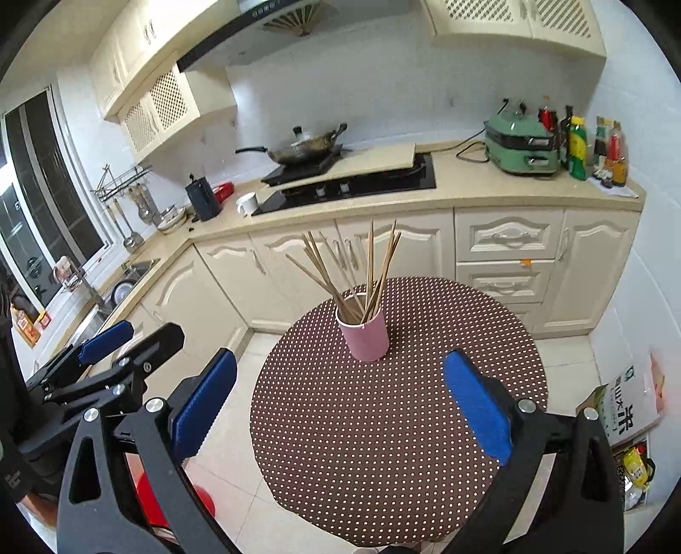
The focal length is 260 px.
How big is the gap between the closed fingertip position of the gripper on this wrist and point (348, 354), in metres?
0.390

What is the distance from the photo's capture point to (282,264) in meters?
1.099

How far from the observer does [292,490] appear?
0.306m

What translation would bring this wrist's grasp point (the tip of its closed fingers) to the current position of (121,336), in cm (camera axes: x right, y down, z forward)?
(-18.2, 1.2, 2.7)

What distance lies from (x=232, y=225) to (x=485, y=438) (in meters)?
1.141

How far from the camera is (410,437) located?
0.339m

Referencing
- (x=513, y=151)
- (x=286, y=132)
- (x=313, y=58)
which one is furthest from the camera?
(x=286, y=132)

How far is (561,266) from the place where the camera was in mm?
707

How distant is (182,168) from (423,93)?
5.419 feet

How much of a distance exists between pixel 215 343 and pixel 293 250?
73.1 centimetres

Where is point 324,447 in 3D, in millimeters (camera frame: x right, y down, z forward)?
(-25, 276, 362)

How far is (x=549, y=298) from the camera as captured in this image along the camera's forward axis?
815mm

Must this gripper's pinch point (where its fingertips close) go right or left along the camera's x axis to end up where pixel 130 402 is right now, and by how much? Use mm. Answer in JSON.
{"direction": "left", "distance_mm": 93}

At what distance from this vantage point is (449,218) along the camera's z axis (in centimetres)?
75.2

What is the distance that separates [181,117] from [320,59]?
0.747 m

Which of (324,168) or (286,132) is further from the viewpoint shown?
(286,132)

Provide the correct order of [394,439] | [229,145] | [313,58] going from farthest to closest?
[229,145] > [313,58] > [394,439]

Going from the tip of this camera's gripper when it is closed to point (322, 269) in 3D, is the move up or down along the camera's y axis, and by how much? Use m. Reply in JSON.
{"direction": "up", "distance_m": 0.051}

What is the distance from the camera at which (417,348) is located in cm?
46.5

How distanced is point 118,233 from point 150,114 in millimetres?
740

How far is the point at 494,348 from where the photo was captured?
407 mm

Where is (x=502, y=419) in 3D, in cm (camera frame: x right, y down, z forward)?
(5.2, 4.5, 6.3)

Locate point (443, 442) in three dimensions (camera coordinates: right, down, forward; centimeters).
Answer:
(15.7, 24.9, 31.7)

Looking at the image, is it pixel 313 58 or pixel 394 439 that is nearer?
pixel 394 439

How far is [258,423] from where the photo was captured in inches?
16.68

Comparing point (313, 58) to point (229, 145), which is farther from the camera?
point (229, 145)

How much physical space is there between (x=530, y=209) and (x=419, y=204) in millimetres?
370
